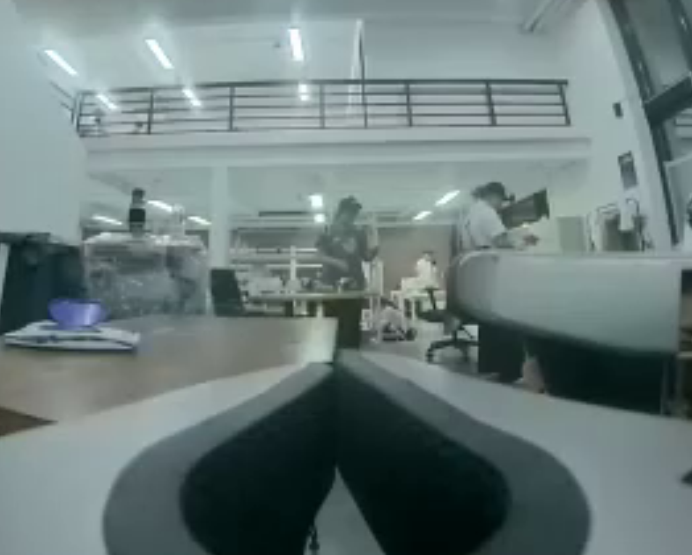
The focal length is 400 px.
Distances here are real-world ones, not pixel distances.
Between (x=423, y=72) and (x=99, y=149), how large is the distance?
5.141 m

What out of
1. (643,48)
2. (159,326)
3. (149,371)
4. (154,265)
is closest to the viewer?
(149,371)

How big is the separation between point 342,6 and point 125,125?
13.538 ft

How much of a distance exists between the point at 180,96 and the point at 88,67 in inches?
114.92

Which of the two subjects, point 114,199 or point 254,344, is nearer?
point 254,344

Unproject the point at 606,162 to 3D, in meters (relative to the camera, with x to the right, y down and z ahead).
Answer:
(3.812, -1.478, 5.080)

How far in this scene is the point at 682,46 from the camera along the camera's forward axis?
3.560 metres

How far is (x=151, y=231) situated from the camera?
2.003 meters

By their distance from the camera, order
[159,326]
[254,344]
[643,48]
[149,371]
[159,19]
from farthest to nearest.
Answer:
[159,19] > [643,48] > [159,326] > [254,344] > [149,371]

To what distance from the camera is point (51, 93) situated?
2543mm

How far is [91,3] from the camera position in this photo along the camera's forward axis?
4.959 metres

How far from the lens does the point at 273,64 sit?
680.0 centimetres

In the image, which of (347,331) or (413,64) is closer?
(347,331)

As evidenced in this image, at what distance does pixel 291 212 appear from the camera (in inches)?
252.98

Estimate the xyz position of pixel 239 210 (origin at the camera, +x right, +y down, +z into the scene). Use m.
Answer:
(-1.751, -1.058, 6.318)

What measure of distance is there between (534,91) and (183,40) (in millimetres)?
6268

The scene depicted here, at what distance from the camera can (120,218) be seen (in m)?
6.412

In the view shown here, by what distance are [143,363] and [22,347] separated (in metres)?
0.219

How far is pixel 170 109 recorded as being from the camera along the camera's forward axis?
5378 mm

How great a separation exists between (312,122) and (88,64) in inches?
201.79

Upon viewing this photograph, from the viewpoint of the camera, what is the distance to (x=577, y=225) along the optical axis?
572.5 centimetres

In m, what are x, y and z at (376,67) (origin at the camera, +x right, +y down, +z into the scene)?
(0.517, -3.298, 5.702)
